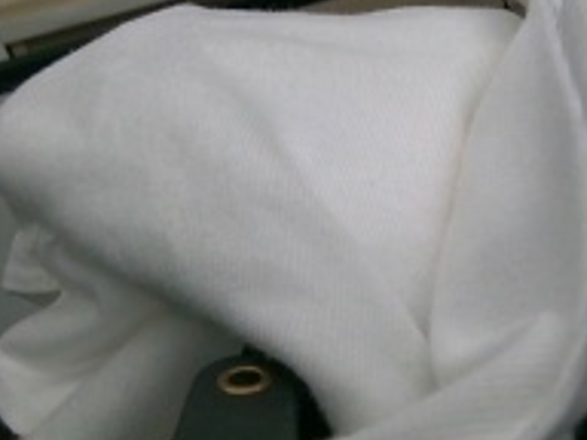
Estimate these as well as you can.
- Let me check the distance from point (x=457, y=178) to point (x=518, y=224). Report lengths in inches. Just the number.
= 0.5
- Quick one: point (x=457, y=178) or point (x=533, y=417), which is farther out from the camera?
= point (x=457, y=178)
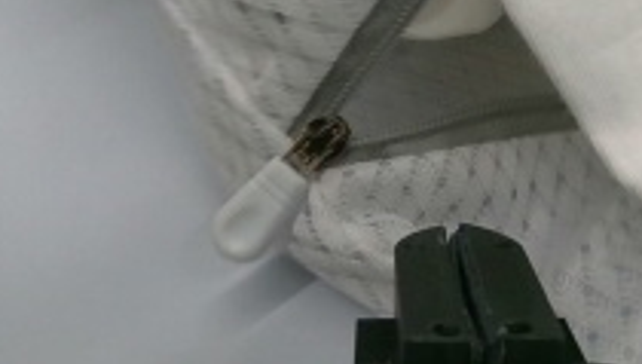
- Let me check the distance from point (x=25, y=240) to point (x=105, y=65). Report lengths in inches. Just the number.
= 1.8
- Quick one: point (x=35, y=252) or point (x=172, y=50), which is farther out from the camera?
= point (x=172, y=50)
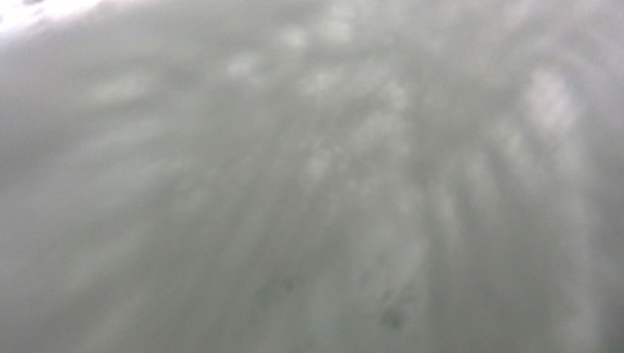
- Let me check the distance from point (x=499, y=243) to point (x=603, y=86). Report lengths in inches. Just the number.
= 4.0
- Quick one: point (x=499, y=243) or point (x=537, y=124), which is farther out from the camera?
= point (x=537, y=124)
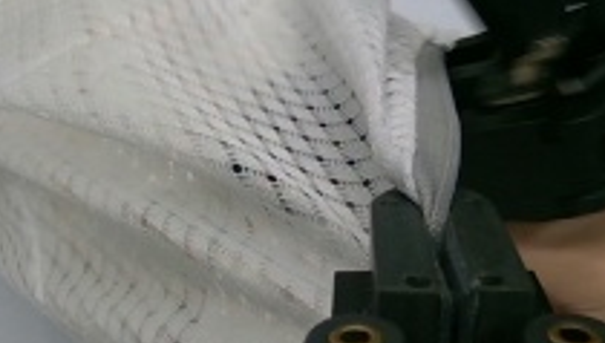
- Let me check the distance from point (x=182, y=73) to point (x=450, y=257). Report lengths in inches. Just the number.
= 2.8
- Quick one: point (x=468, y=194) or point (x=182, y=73), which is farther out from the camera?
= point (x=182, y=73)
